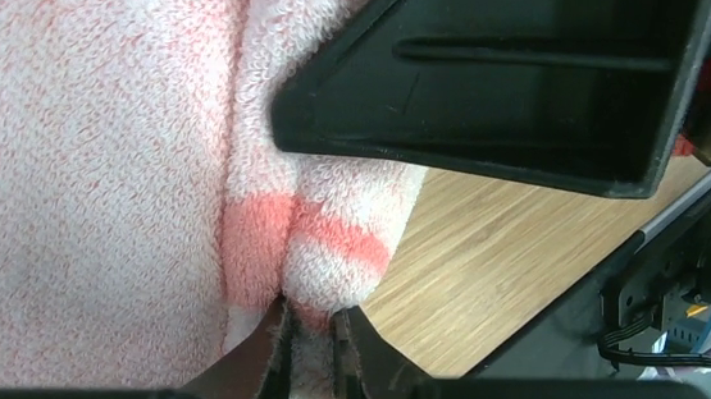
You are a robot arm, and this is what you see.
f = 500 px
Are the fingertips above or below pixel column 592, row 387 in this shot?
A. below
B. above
B
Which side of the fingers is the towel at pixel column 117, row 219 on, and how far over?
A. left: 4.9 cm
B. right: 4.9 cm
A
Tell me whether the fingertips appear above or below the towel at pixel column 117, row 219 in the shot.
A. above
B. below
B
